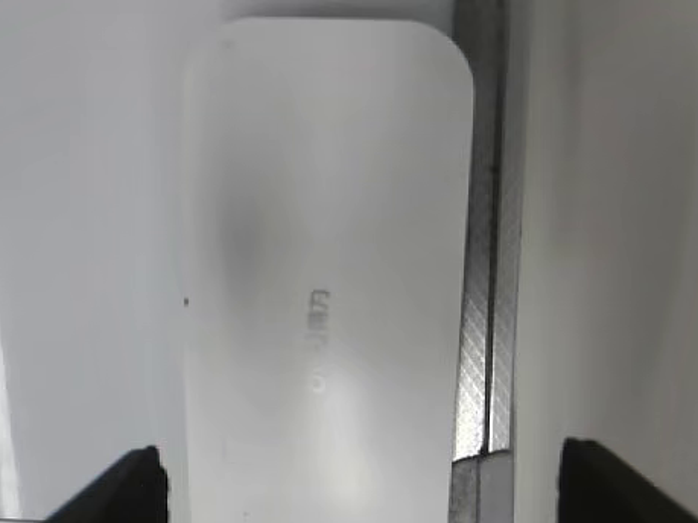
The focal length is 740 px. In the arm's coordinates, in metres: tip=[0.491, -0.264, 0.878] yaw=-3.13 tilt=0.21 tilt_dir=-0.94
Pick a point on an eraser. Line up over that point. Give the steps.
Eraser: at (324, 297)
Spot straight below the gripper: (381, 394)
Gap right in the picture: about -0.013 m
Gap up in the picture: about 0.022 m
Picture right, in the arm's axes = (cos(yaw), sin(yaw)) = (cos(-3.13), sin(-3.13)) = (-1.000, -0.012)
Picture up, in the arm's axes = (-sin(yaw), cos(yaw)) = (0.012, -1.000)
Move = gap right * picture right + gap up * picture up = -0.013 * (-1.000, -0.012) + 0.022 * (0.012, -1.000) = (0.013, -0.022) m
Goal = tip + move = (0.491, -0.264) + (0.013, -0.022) = (0.504, -0.286) m
Distance to move = sqrt(0.013^2 + (-0.022)^2) = 0.026 m
Lined up before moving (within 0.02 m)? 0.026 >= 0.02, so no
